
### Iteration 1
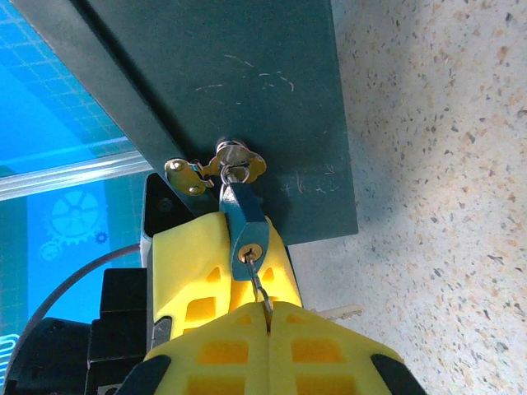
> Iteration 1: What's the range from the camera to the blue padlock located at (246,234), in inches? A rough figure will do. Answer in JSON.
{"value_in": 4}
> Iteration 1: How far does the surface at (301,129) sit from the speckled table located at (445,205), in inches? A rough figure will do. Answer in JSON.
{"value_in": 3}

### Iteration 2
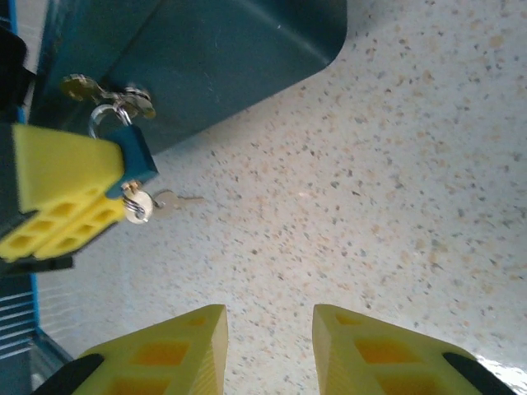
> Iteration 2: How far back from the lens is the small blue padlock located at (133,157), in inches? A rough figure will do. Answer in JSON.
{"value_in": 5}

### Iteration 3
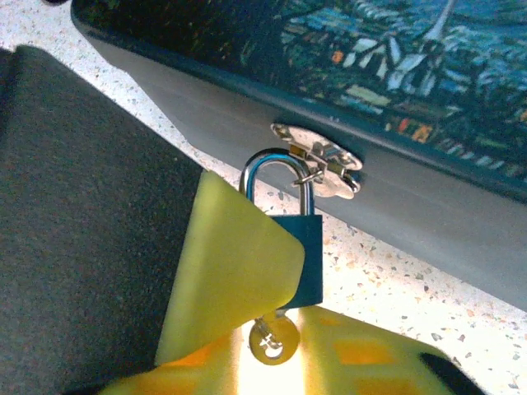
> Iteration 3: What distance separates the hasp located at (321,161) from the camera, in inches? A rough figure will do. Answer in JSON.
{"value_in": 3}
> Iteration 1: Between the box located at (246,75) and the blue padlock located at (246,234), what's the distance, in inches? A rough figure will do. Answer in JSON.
{"value_in": 2}
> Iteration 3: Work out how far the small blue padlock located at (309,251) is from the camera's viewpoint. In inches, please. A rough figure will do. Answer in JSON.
{"value_in": 3}
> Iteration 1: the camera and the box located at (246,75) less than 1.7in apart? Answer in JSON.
{"value": false}
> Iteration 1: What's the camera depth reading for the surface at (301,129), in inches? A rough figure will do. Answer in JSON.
{"value_in": 4}
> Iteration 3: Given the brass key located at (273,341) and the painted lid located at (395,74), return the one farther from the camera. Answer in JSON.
{"value": "brass key"}
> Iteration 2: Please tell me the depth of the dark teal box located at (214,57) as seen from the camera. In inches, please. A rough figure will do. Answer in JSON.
{"value_in": 4}
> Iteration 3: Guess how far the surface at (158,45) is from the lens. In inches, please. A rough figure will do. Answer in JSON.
{"value_in": 3}
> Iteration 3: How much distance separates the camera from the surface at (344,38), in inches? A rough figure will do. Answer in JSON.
{"value_in": 3}
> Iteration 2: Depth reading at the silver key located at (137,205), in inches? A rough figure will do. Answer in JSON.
{"value_in": 5}
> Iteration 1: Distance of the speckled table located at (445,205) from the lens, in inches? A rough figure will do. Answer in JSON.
{"value_in": 5}
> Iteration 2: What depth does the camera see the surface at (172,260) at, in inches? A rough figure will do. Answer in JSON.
{"value_in": 11}
